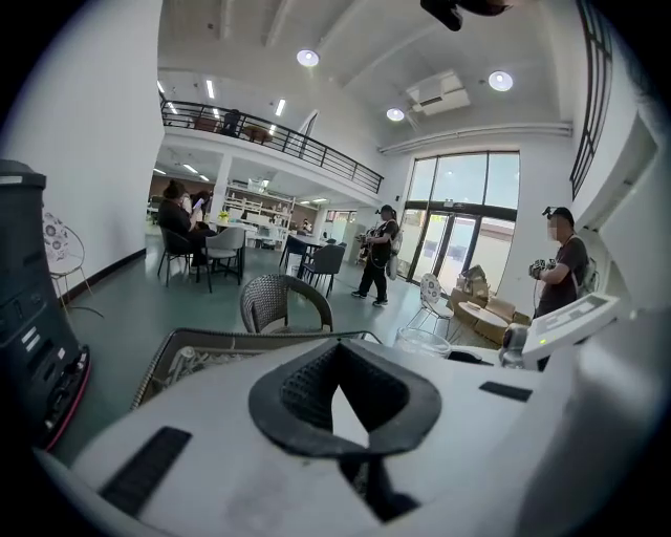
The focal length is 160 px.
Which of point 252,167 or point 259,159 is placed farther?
point 252,167

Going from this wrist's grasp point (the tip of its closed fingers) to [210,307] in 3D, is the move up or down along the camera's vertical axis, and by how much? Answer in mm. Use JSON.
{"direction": "down", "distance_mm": 351}

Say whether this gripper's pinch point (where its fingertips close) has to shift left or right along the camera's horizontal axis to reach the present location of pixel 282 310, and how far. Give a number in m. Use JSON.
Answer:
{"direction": "left", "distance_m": 0.308}

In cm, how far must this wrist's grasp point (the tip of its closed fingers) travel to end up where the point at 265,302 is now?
73.3

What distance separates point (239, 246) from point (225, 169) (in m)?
2.85

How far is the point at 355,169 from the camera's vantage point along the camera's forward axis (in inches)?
185.80

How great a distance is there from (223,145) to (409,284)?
6224 mm

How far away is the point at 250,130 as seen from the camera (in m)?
3.05

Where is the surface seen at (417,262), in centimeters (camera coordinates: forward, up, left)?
(450.4, 7.9, -248.9)

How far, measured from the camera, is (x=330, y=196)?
598.8 centimetres

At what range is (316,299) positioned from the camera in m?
0.94

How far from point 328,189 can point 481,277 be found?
4886mm

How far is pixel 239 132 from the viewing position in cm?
291.5

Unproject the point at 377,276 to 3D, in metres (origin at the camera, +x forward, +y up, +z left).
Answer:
(2.419, -0.172, -0.656)

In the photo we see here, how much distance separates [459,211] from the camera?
347.1 cm

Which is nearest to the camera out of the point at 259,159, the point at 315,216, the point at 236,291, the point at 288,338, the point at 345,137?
the point at 288,338

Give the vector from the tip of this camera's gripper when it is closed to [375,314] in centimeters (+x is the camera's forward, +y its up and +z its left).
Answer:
(203.0, -63.5, -55.4)

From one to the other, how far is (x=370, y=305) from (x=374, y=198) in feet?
14.13

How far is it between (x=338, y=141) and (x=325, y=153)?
857 mm

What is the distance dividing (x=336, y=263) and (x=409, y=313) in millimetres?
1520

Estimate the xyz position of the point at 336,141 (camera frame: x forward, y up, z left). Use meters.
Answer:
(4.340, 4.013, -0.003)

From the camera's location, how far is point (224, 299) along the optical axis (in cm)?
145.6

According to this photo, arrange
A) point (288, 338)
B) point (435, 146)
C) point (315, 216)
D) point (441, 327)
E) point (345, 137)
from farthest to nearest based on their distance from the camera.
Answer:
point (315, 216) > point (345, 137) > point (435, 146) > point (441, 327) > point (288, 338)

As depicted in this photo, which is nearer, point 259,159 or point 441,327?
point 441,327

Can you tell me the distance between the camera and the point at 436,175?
400.7cm

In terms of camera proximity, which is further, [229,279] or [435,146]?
[435,146]

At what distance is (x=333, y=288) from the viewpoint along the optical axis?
8.766 feet
